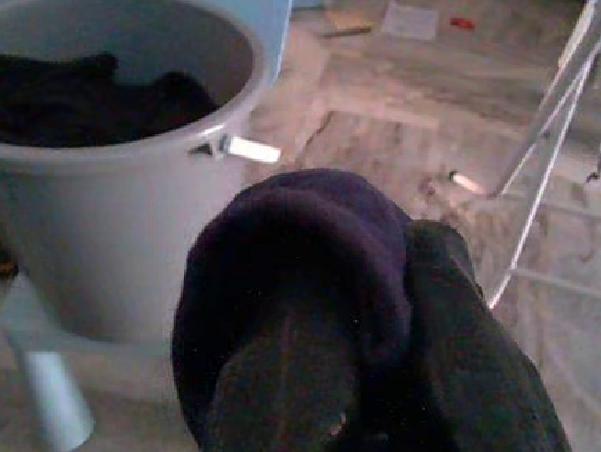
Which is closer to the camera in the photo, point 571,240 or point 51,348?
point 51,348

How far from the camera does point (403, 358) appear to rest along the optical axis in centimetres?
6.4

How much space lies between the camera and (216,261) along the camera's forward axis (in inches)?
2.96

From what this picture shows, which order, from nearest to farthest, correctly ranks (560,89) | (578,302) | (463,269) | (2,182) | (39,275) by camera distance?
(463,269) → (2,182) → (39,275) → (560,89) → (578,302)

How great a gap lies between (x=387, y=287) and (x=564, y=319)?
3.972ft

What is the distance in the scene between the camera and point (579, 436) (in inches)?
37.36

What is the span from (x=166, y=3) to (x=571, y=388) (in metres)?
0.940

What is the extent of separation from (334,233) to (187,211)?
0.470m

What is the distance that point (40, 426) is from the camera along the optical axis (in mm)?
853

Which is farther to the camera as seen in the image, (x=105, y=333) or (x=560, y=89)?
(x=560, y=89)

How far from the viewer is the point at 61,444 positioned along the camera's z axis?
2.851ft

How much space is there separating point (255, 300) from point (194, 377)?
0.021 metres

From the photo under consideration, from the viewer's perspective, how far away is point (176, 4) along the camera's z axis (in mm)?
662

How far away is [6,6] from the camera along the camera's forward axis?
0.622 m

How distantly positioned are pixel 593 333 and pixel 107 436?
0.936 metres

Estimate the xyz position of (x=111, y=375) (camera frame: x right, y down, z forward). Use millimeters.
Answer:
(-325, 256, 973)

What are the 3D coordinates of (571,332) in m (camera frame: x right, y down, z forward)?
(0.550, 0.215, 1.111)

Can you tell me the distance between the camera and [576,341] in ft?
3.595

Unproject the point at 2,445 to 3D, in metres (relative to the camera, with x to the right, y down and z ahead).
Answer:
(-0.467, 0.344, 0.890)

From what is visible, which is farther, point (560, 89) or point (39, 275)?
point (560, 89)

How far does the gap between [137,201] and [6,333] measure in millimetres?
369

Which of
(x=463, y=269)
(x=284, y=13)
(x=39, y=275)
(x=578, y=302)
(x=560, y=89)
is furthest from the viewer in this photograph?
(x=578, y=302)

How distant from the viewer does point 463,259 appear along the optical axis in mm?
77
